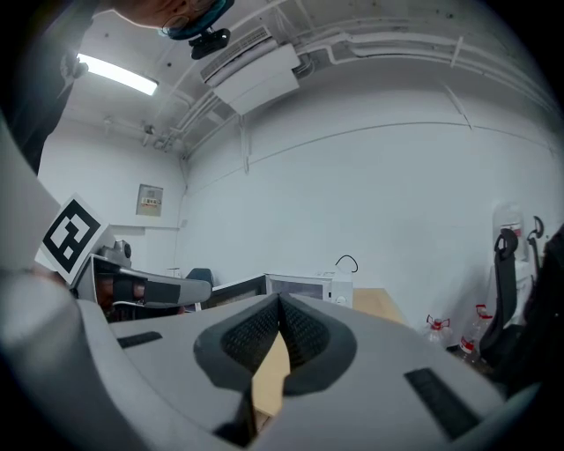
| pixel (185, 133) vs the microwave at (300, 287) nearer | The microwave at (300, 287). |
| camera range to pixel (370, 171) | 3 ft. |
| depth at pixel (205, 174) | 6 ft. |
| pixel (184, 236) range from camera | 7 ft. |
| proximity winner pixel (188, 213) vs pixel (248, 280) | Pixel (248, 280). |
